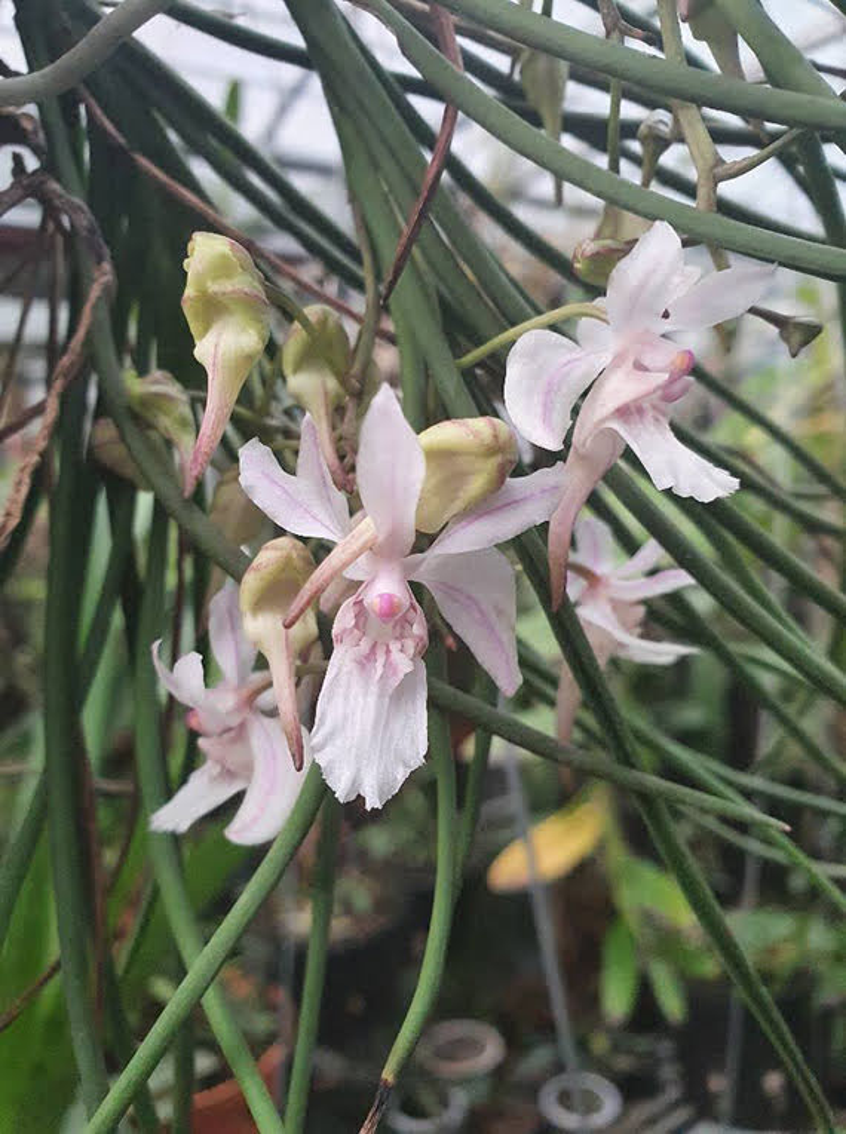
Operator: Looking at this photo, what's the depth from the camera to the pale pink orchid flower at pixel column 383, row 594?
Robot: ~16.5 cm.
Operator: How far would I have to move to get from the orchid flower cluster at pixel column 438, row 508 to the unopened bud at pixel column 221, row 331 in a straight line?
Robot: ~3.7 cm.
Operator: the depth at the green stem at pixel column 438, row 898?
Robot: ~17.6 cm.
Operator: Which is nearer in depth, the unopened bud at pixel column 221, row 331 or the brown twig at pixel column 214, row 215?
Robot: The unopened bud.
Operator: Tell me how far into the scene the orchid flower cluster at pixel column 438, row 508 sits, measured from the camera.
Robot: ~16.6 cm.
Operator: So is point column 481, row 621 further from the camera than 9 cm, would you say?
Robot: Yes.
